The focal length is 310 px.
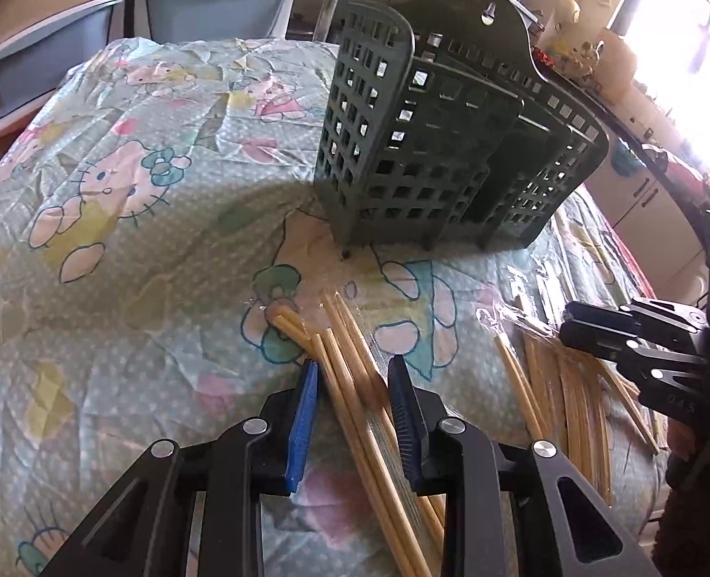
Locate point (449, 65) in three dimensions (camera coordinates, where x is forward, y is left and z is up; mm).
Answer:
(146, -59, 137)

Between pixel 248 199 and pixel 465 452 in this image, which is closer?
pixel 465 452

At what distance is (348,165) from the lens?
0.455 feet

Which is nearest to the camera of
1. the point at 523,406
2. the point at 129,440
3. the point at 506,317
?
the point at 129,440

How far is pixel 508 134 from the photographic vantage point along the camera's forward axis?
0.416ft

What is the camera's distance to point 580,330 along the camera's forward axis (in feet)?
0.486

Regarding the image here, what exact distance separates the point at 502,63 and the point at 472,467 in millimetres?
227

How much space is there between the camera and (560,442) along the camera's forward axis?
0.136 m

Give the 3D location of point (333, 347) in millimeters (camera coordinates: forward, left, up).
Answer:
(129, 9, -25)

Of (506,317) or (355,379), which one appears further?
(506,317)

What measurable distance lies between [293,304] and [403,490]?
0.096 m

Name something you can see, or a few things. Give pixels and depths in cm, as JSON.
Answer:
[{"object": "dark green slotted utensil holder", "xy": [454, 147], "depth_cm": 12.4}, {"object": "pale blue cartoon-cat cloth", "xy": [114, 188], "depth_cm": 14.6}]

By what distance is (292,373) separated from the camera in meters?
0.123

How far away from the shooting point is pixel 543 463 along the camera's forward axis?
0.057m

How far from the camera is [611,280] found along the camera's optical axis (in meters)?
0.258

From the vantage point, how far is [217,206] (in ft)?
0.525

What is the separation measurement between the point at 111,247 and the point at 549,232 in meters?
0.347

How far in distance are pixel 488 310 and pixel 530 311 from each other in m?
0.040
